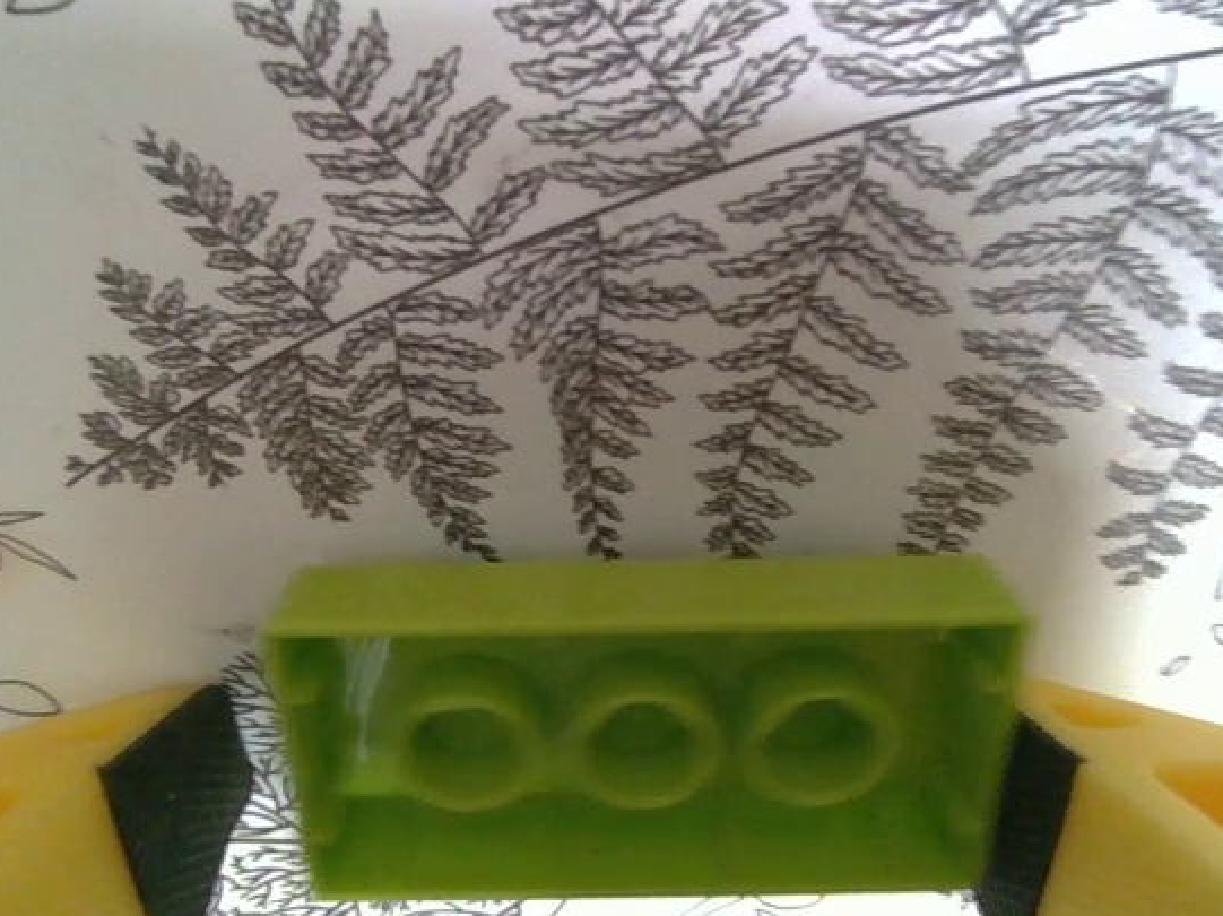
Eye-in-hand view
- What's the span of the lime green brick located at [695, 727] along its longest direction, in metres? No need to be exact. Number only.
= 0.06
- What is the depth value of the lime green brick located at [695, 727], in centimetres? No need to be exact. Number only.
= 8
